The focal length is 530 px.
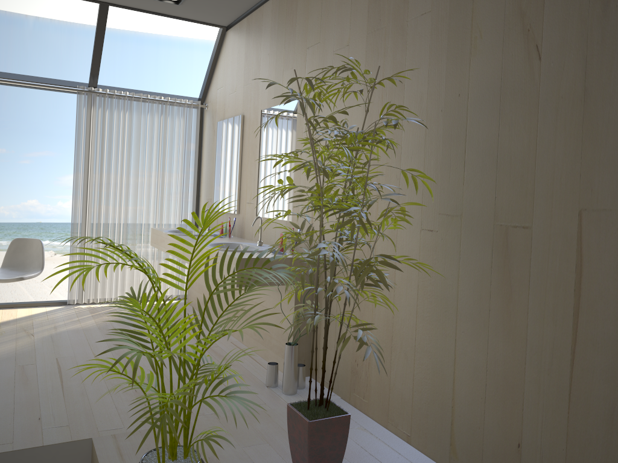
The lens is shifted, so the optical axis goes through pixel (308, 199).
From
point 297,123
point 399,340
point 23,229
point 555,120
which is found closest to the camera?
point 555,120

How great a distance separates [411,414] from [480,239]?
37.5 inches

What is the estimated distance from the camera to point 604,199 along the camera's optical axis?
5.77ft

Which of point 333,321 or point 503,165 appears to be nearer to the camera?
point 503,165

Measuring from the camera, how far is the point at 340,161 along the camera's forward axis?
2.17 m

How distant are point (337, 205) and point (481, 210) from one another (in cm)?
62

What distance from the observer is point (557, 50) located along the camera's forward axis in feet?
6.36

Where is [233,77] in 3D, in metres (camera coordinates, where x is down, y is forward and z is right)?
(-1.13, 4.95, -0.70)

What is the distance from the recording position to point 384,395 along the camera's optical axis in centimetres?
275

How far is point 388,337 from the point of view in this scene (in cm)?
274

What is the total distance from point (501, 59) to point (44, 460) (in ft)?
8.59

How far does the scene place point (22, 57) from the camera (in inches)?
548

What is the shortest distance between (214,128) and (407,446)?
3.69m

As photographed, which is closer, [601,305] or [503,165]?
[601,305]

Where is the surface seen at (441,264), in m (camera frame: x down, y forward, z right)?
(0.29, 2.42, 0.60)

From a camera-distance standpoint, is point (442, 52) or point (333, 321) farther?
point (333, 321)

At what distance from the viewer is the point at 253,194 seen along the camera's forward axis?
4.40 metres

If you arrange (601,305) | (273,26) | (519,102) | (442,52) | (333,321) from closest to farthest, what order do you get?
(601,305)
(519,102)
(442,52)
(333,321)
(273,26)

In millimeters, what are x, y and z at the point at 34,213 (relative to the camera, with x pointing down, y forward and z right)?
(377, 14126, -7269)

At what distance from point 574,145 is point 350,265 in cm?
99

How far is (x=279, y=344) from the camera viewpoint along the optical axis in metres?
3.56

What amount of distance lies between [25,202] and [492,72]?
1441 cm

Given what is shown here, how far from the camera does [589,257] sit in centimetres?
180
